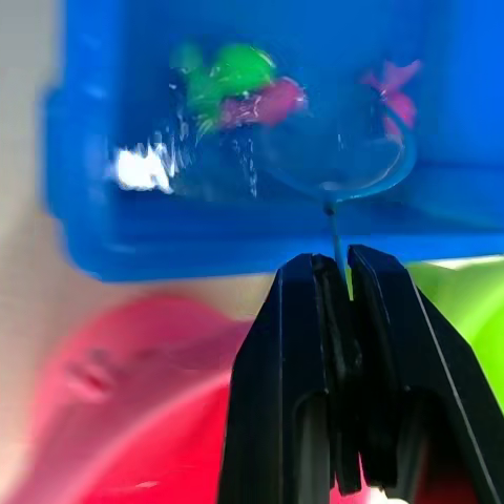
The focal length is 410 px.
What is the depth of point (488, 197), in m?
0.202
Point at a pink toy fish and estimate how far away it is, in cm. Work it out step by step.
Position in the image: (267, 107)
Opposite edges: (256, 93), (269, 125)
Size in pixels = sqrt((269 - 256)**2 + (125 - 93)**2) = 35 px
Real size ~ 1.4 cm
Distance = focal length * real size / size in pixels = 410 * 1.4 / 35 = 16.4 cm
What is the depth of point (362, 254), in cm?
8.1
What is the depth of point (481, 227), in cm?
20.2
